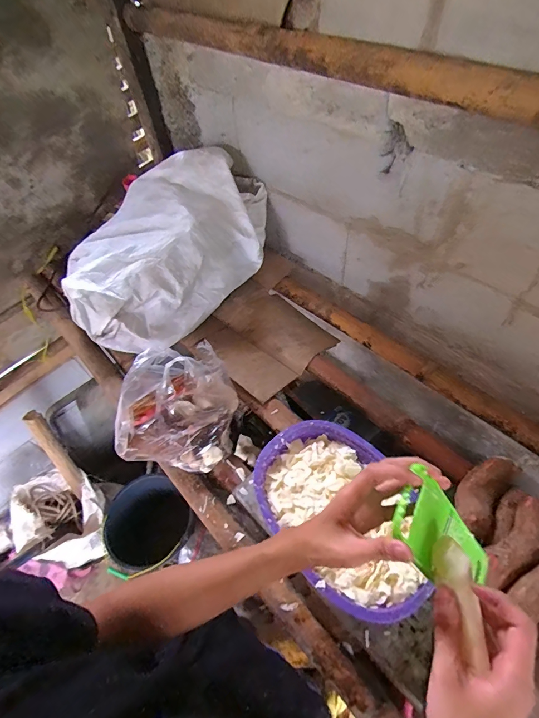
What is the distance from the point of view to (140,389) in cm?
68.0

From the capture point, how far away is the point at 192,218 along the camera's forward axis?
0.858 metres

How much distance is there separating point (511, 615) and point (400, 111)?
721mm

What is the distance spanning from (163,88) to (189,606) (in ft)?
4.310

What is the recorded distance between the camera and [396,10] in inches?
20.02

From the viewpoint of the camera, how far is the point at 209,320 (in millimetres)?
909

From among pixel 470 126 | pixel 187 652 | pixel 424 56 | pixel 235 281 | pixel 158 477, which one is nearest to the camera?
pixel 187 652

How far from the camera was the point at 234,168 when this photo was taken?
1029 millimetres

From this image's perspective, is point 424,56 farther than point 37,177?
No

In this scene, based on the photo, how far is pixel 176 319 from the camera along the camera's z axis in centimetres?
87.2

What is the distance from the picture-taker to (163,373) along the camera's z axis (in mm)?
679

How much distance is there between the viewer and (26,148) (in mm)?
976

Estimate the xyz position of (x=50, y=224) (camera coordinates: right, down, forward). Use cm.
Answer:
(-67.0, -41.4, 109.6)

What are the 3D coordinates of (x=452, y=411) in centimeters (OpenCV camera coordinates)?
(53.8, 15.3, 105.2)

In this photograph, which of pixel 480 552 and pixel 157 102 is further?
pixel 157 102

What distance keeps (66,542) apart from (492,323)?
4.739 feet

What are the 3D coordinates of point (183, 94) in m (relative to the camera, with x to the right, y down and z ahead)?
(-0.247, -0.762, 1.029)

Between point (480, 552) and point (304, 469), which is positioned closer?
point (480, 552)

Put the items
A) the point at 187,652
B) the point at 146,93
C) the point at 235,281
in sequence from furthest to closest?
the point at 146,93
the point at 235,281
the point at 187,652

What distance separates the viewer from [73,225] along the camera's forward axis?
114.8cm

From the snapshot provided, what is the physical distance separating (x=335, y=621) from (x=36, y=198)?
1.240 meters

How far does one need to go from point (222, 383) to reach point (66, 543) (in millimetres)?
956

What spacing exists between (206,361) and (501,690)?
625 millimetres
